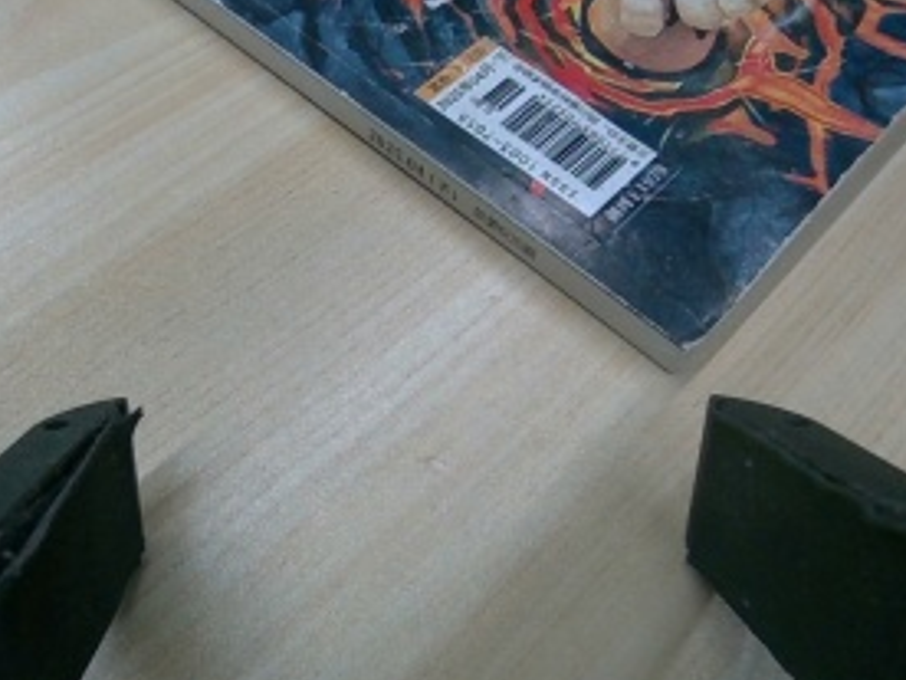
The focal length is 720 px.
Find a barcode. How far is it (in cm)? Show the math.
Location: (536, 123)
Opposite edges: (519, 109), (613, 174)
Apparent size = sqrt((613 - 519)**2 + (174 - 109)**2) = 114 px
Physical size ~ 2.0 cm
Depth = focal length * physical size / apparent size = 720 * 2.0 / 114 = 12.6 cm
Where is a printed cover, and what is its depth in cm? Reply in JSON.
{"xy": [664, 159], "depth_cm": 12.2}
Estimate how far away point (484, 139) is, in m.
0.124
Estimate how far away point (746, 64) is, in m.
0.130
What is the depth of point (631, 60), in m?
0.131
